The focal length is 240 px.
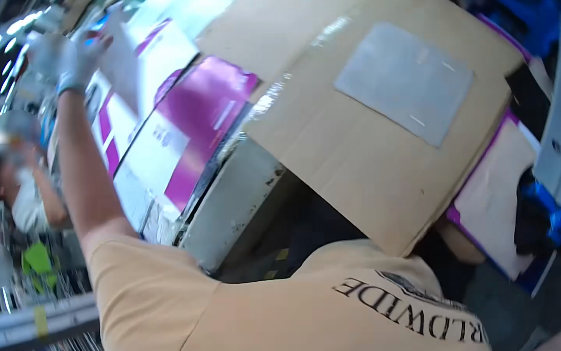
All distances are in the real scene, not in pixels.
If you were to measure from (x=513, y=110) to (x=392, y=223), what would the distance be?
1.134 feet

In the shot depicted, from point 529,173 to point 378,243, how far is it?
25.8 centimetres

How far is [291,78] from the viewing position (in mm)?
433

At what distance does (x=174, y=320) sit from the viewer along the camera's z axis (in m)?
0.140

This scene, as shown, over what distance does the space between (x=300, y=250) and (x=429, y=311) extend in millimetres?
487

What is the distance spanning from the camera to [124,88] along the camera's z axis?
678 millimetres

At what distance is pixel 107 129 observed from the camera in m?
0.687

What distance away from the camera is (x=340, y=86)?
39.8cm

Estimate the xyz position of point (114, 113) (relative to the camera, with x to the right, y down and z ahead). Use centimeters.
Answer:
(-59.9, -23.0, 68.4)

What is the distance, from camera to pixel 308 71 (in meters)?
0.421

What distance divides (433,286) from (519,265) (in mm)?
222

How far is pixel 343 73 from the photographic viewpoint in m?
0.399

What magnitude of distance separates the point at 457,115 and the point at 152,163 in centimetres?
68.5

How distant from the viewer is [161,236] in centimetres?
54.1

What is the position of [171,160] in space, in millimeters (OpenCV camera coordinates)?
(-265, -39, 540)

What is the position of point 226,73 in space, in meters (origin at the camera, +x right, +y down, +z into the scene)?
(-0.128, -0.232, 0.505)

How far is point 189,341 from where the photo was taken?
0.410ft
